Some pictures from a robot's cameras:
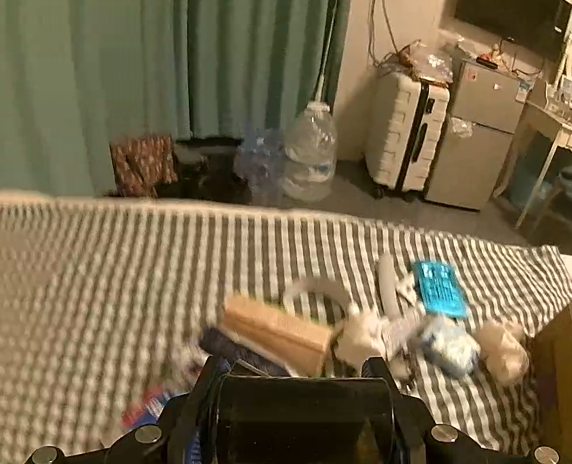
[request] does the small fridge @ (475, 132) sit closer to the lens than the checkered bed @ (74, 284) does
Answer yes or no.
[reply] no
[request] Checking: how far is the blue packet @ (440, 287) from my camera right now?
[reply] 0.445 m
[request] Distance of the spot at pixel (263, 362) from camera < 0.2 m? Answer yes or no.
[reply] no
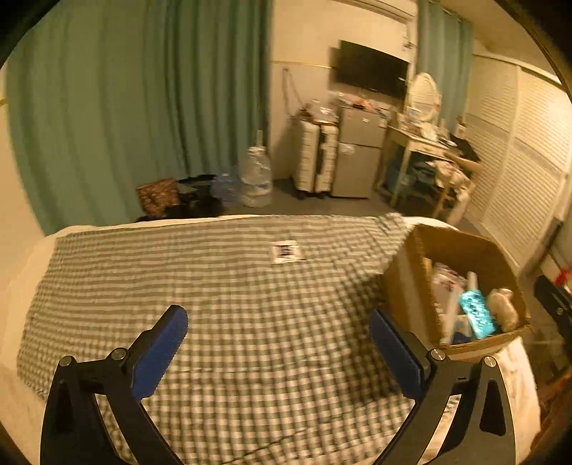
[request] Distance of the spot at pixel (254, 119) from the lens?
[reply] 1.708 m
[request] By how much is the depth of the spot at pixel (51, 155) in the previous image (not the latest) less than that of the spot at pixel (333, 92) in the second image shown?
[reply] 0.653 m
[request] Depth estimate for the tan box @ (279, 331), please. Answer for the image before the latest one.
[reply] 0.312 m
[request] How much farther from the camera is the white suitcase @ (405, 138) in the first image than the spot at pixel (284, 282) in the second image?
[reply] 1.173 m
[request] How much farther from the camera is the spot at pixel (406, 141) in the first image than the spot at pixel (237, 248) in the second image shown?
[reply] 1.126 m
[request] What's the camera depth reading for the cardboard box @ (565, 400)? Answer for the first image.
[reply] 0.266 m
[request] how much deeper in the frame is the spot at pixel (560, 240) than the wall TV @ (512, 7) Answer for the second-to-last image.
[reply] 0.310 m
